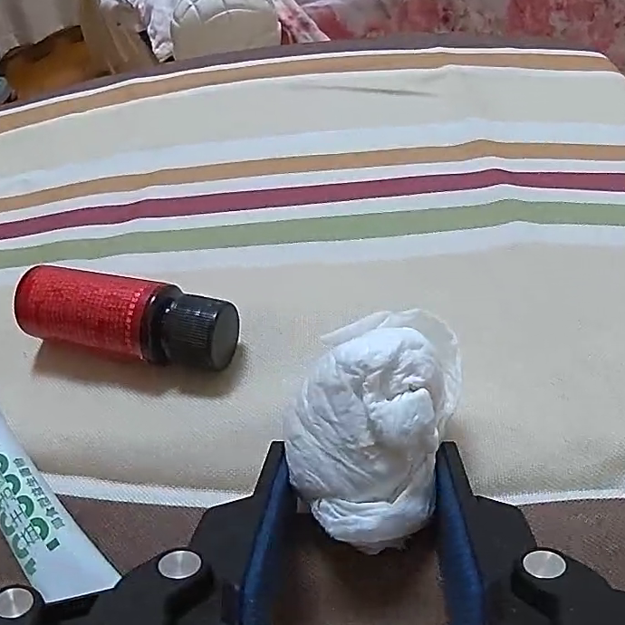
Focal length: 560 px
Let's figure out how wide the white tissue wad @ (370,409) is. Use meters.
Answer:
0.030 m
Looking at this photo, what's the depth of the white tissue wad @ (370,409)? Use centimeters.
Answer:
10.0 cm
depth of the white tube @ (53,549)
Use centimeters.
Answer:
10.9 cm
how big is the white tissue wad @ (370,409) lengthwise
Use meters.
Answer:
0.048 m
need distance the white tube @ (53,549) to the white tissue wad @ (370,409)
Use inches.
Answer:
3.3 in
